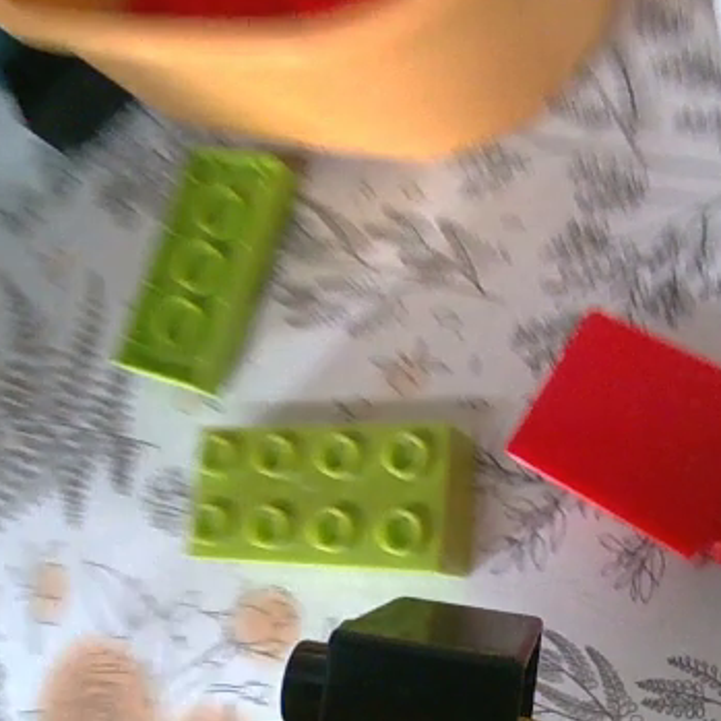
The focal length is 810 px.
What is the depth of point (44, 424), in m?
0.244
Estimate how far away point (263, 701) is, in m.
0.196
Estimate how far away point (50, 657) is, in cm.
22.6
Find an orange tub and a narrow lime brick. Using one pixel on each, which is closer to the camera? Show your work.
Orange tub: at (439, 63), depth ≈ 15.4 cm
Narrow lime brick: at (232, 205), depth ≈ 21.7 cm
Compare the depths: 15.4 < 21.7
Answer: orange tub
